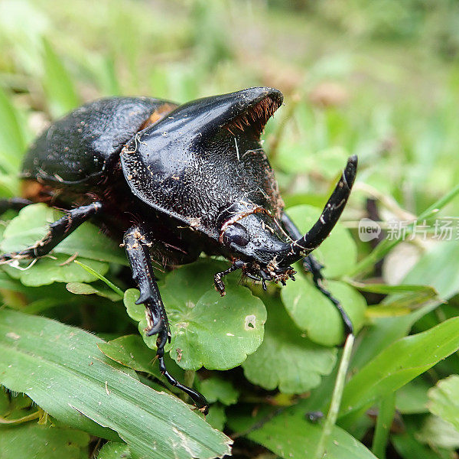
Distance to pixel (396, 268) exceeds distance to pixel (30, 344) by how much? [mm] 24
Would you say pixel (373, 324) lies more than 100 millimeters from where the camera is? No.
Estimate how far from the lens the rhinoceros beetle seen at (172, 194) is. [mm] 58
